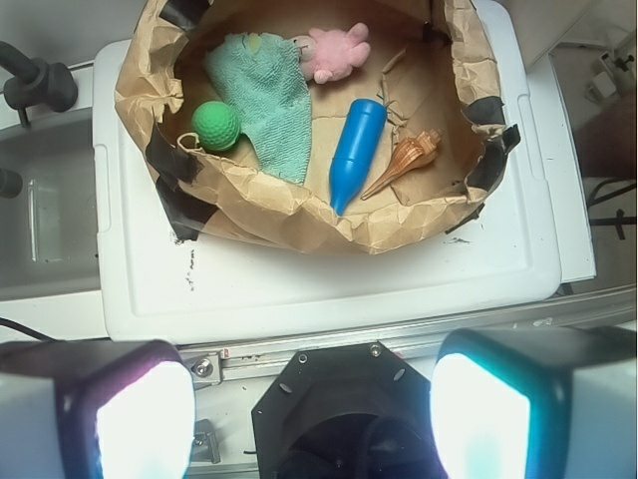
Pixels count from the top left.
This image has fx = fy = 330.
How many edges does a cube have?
A cube has 12 edges.
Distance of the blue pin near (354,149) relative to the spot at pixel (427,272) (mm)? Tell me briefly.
I'd say 119 mm.
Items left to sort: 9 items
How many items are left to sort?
There are 9 items left to sort.
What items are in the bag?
Green ball, teal cloth, pink plush toy, blue pin, spiral shell
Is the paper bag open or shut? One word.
Open
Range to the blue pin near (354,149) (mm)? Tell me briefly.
I'd estimate 268 mm.
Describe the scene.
An open brown paper bag with black tape on its rim sits on a white plastic lid or bin. Inside it are several small items, including a pink plush toy and a spiral shell. Two brightly glowing gripper parts show at the bottom of the view, and there is a grey sink-like basin on the left.
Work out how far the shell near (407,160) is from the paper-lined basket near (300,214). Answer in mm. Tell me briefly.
139 mm
